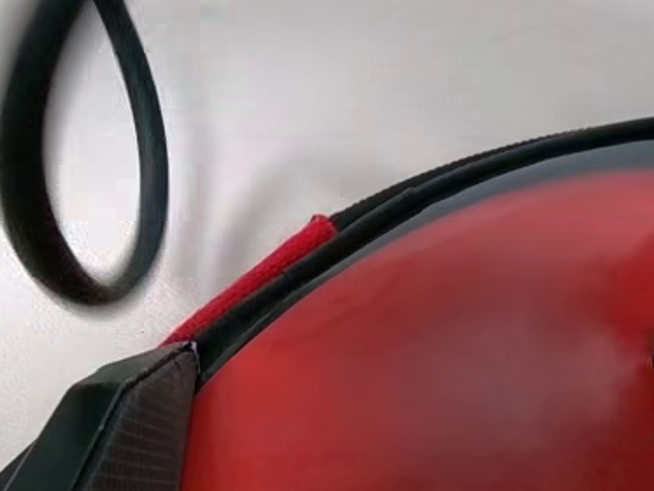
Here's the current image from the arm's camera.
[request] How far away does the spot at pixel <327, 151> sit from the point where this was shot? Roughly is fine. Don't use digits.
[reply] Fifteen centimetres.
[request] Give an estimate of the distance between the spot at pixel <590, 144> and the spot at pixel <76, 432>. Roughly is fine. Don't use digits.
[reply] Nine centimetres.
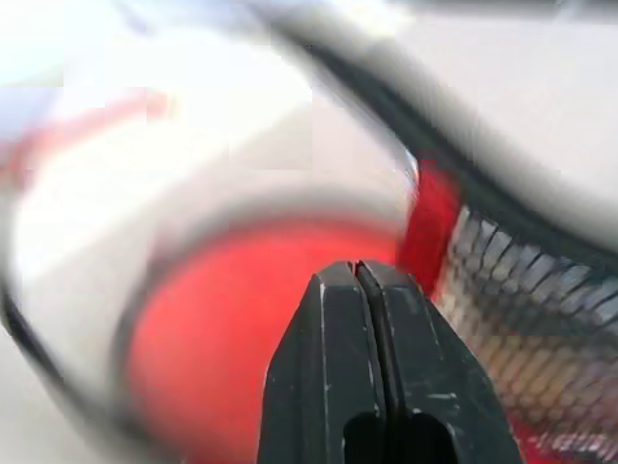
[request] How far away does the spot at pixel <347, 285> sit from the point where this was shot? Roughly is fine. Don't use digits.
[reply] Eight centimetres.
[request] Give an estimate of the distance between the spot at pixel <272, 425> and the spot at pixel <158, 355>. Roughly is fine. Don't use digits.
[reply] Twenty centimetres.
